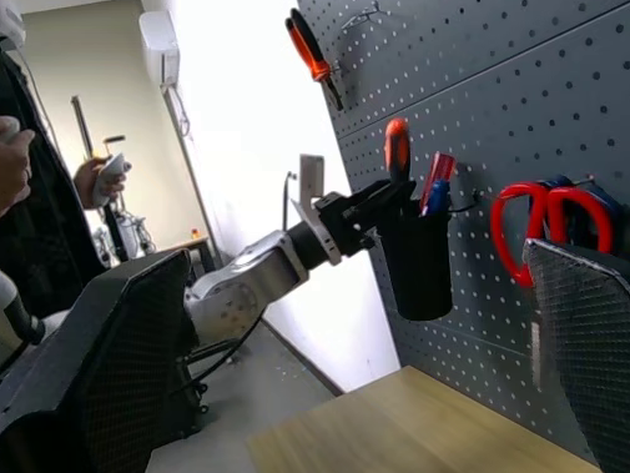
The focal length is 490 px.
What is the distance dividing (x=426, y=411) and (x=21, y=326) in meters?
0.499

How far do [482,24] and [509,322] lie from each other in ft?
0.972

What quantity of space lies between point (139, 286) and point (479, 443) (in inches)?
22.54

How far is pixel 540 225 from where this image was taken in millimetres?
380

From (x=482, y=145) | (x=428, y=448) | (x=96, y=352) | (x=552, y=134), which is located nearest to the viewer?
(x=96, y=352)

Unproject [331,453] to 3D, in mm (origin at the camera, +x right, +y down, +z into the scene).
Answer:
(21, 284, 640)

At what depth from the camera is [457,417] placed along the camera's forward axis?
622 mm

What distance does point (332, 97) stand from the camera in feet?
2.389

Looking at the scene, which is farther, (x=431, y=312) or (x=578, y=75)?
(x=431, y=312)

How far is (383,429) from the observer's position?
0.654 meters

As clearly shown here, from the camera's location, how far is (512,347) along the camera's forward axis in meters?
0.526

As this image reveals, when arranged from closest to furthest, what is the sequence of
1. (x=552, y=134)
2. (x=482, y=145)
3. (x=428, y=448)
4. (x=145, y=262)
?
1. (x=145, y=262)
2. (x=552, y=134)
3. (x=482, y=145)
4. (x=428, y=448)

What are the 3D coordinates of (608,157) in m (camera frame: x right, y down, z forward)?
(0.206, -0.055, 0.341)

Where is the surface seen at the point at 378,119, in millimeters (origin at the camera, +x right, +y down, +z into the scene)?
(82, -151, 633)

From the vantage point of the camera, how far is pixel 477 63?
432 mm

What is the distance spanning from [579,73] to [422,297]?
0.838ft

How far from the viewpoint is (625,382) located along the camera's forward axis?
0.241ft

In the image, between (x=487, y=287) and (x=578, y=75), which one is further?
(x=487, y=287)

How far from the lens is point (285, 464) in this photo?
0.652 meters

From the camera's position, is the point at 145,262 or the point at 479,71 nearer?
the point at 145,262

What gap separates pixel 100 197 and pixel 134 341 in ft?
2.949

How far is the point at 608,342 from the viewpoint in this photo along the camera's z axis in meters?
0.077

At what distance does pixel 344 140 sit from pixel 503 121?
1.169ft
